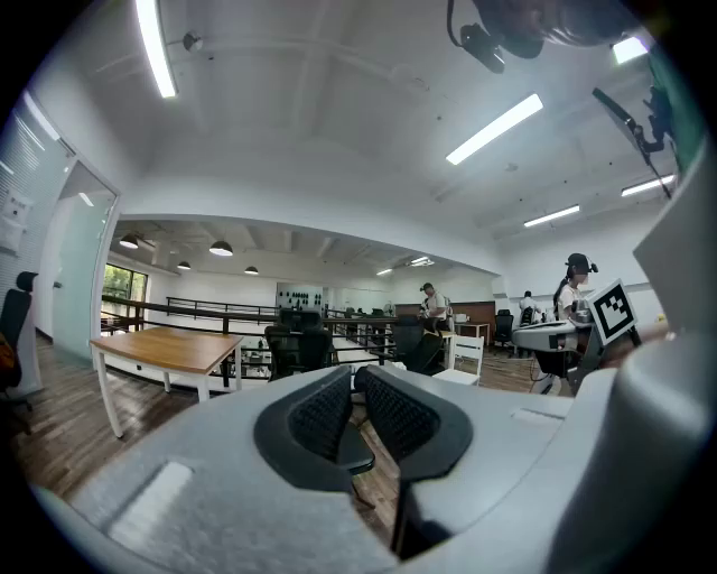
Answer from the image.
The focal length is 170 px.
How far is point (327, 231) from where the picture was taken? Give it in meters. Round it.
2.24
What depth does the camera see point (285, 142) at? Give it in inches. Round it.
83
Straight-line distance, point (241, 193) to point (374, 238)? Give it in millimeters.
1992
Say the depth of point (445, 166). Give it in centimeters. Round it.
246
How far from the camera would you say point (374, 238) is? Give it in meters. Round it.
2.50
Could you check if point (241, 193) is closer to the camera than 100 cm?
No
